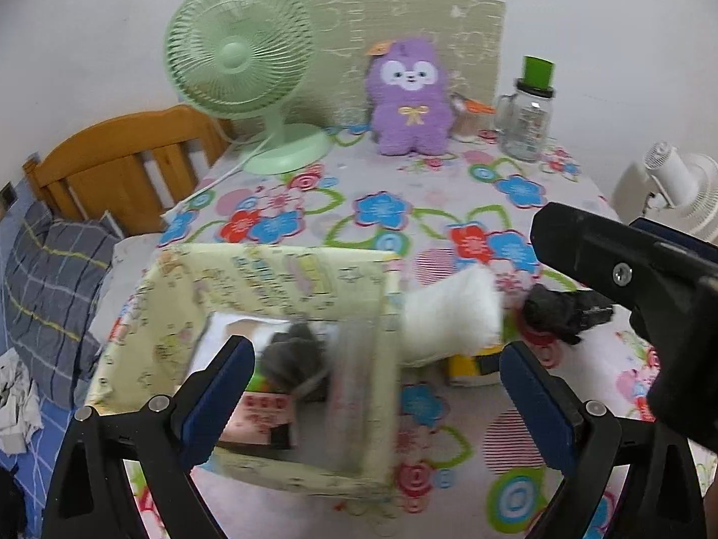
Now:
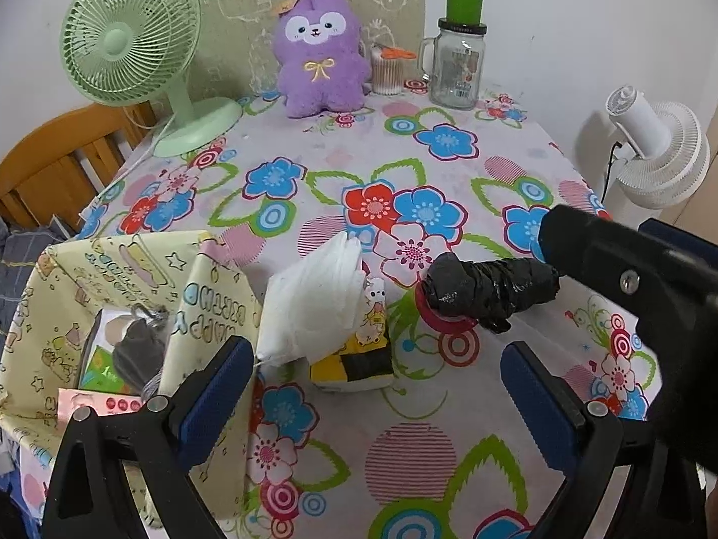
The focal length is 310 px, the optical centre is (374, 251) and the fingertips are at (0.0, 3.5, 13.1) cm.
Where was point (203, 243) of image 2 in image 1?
[391, 262]
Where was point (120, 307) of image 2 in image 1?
[245, 311]
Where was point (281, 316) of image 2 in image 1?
[427, 327]
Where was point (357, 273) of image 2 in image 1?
[493, 296]
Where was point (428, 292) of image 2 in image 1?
[530, 312]
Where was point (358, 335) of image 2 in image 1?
[483, 342]
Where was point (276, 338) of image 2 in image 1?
[421, 345]
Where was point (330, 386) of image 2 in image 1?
[461, 381]
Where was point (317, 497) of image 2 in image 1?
[447, 473]
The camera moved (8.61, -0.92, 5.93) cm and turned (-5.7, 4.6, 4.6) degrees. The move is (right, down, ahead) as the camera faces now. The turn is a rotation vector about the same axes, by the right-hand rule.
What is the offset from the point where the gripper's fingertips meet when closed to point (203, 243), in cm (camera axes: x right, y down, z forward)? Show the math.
Match in image 1: (391, 262)
Lens distortion: too large to triangulate
Depth by eye ≈ 14.5 cm
Right of the camera ≈ -9.0 cm
Down from the camera ≈ -0.4 cm
Offset = (right, down, depth) − fingertips = (-9.0, -0.4, 14.5) − (0.0, 3.5, 13.1) = (-9.0, -3.9, 1.4) cm
Is that point where the fingertips would close? no
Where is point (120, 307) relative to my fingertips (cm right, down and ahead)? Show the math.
Match in image 1: (245, 311)
Lens distortion: too large to triangulate
Depth by eye ≈ 19.6 cm
Right of the camera ≈ -21.8 cm
Down from the camera ≈ 4.8 cm
Offset = (right, down, depth) − fingertips = (-21.8, 4.8, 19.6) − (0.0, 3.5, 13.1) = (-21.8, 1.3, 6.5) cm
Is that point where the fingertips would close? no
